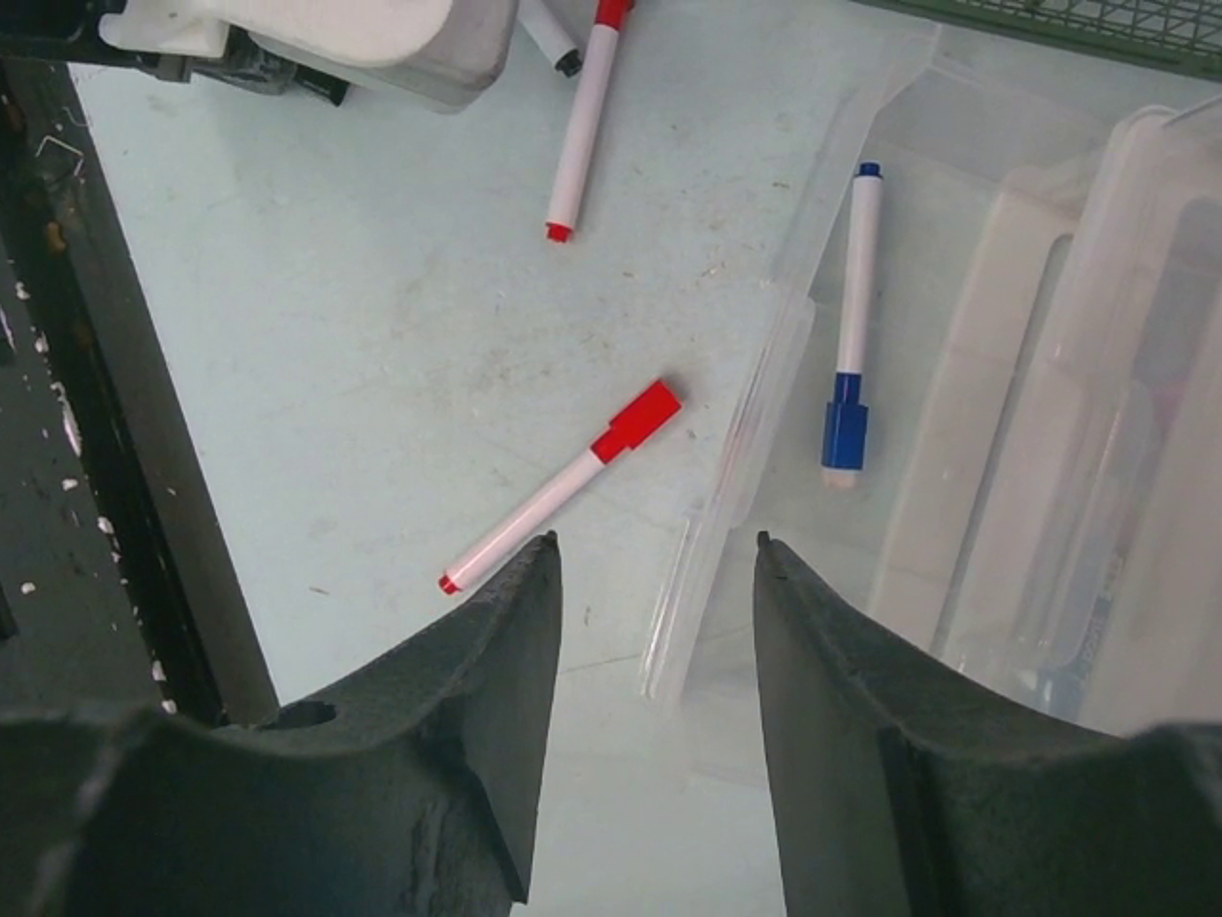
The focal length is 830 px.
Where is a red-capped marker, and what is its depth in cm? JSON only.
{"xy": [655, 405], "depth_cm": 28.5}
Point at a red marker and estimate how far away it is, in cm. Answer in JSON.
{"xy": [566, 172], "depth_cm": 27.4}
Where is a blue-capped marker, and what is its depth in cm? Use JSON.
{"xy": [846, 411], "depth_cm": 28.5}
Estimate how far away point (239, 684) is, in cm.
29.5
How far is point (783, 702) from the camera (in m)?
0.109
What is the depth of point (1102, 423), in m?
0.220
